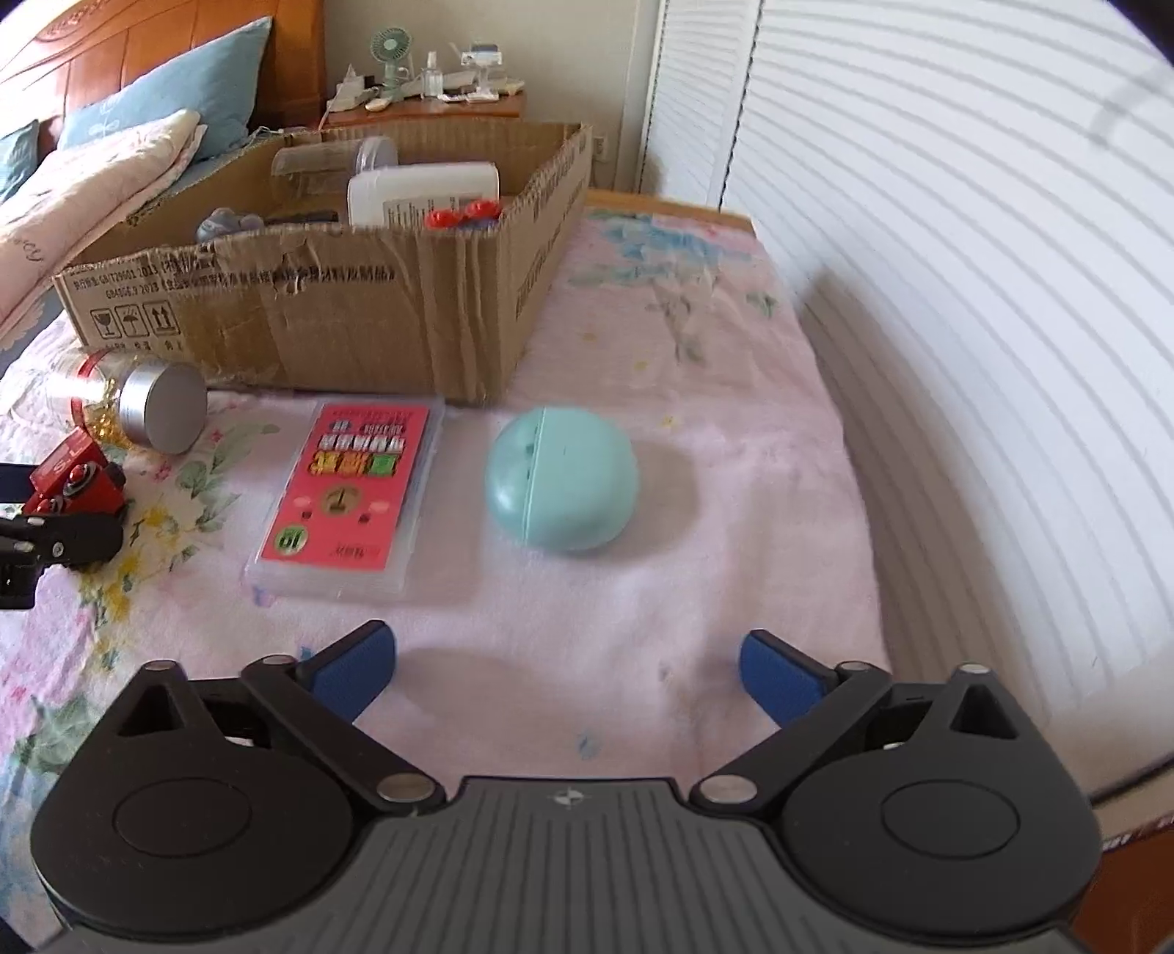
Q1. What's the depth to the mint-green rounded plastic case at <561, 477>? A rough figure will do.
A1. 0.17 meters

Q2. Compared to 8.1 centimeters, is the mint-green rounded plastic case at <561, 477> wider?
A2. no

